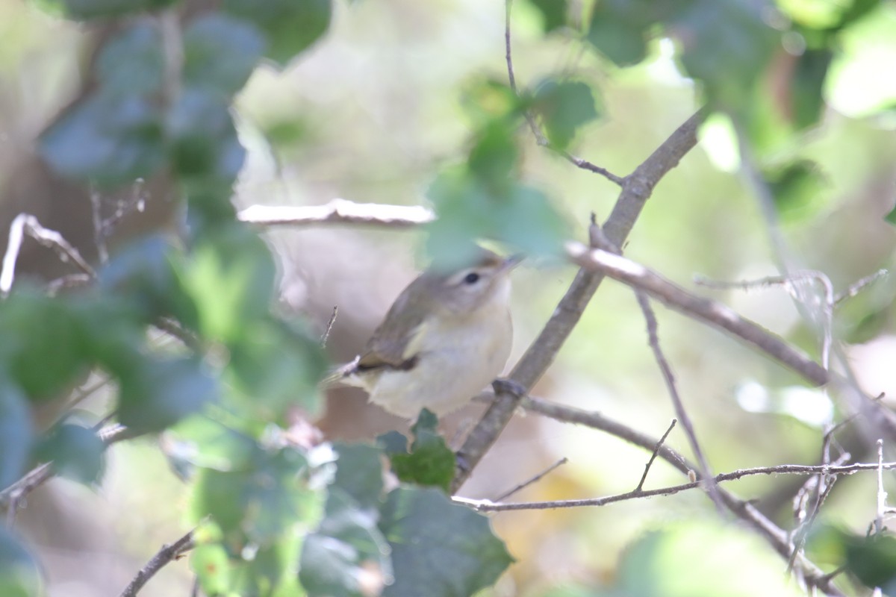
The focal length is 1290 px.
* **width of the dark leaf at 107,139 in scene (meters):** 0.042
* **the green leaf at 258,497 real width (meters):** 0.044
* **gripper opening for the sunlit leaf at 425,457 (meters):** 0.037
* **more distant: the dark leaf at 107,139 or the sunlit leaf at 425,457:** sunlit leaf
